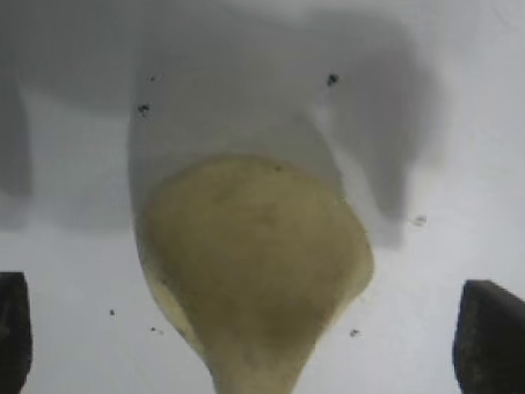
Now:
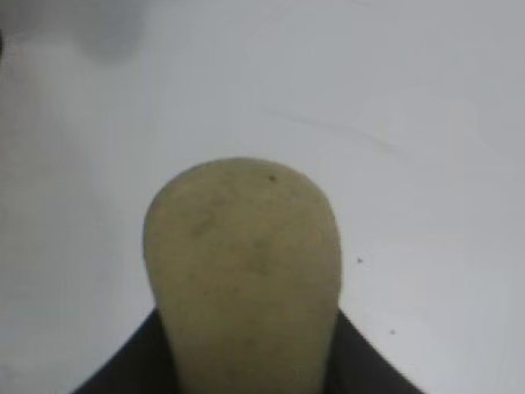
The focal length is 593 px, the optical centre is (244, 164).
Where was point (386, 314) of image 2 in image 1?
[402, 197]
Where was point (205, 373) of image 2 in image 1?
moved
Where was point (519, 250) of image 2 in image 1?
out of view
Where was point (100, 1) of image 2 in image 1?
out of view
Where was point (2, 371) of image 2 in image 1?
out of view
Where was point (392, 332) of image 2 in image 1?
[417, 228]
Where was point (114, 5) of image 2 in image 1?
out of view
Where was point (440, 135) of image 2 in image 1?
out of view
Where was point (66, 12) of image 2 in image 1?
out of view
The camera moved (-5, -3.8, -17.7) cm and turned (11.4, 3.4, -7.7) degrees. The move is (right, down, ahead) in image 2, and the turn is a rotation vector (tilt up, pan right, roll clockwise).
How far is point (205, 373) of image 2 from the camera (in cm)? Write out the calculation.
Same point in image 1: it moved, so can't triangulate
Estimated depth: about 8.0 cm
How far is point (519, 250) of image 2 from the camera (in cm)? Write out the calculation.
Same point in image 1: out of view, so can't triangulate
Estimated depth: about 34.7 cm
